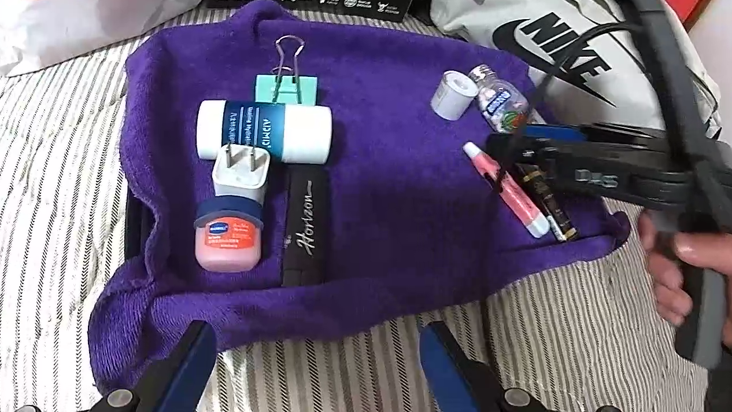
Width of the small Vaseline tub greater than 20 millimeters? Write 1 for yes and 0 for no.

1

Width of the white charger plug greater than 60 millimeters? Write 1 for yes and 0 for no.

0

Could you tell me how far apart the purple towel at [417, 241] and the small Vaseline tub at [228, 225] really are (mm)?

111 millimeters.

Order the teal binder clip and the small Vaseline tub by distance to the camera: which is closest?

The small Vaseline tub.

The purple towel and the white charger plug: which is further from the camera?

The purple towel.

